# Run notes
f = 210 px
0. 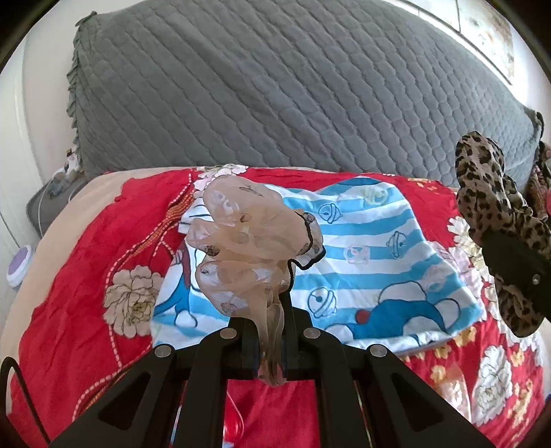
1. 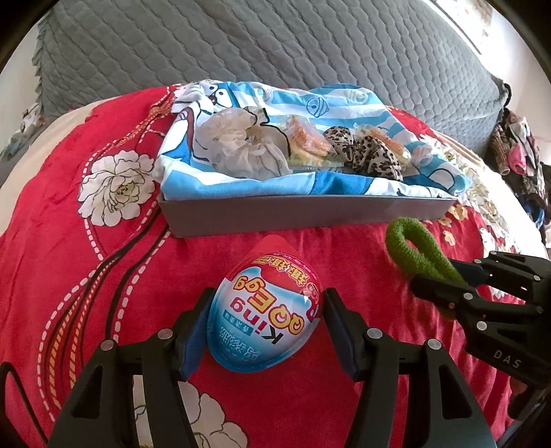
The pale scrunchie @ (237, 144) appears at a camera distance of 6.8 inches.
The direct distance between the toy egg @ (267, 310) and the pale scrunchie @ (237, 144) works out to 5.7 inches.
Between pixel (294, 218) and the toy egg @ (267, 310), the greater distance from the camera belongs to pixel (294, 218).
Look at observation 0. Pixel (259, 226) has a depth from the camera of 3.3 inches.
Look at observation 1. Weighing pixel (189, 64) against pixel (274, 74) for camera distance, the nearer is pixel (189, 64).
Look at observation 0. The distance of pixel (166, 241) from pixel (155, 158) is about 13.3 inches.
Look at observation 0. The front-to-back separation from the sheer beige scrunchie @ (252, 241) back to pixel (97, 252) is 6.0 inches.
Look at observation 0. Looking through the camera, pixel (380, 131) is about 17.6 inches away.
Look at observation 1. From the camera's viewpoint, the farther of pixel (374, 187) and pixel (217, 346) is pixel (374, 187).
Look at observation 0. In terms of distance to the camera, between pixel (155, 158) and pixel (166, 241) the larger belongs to pixel (155, 158).
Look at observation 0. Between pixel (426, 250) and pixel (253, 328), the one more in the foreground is pixel (253, 328).
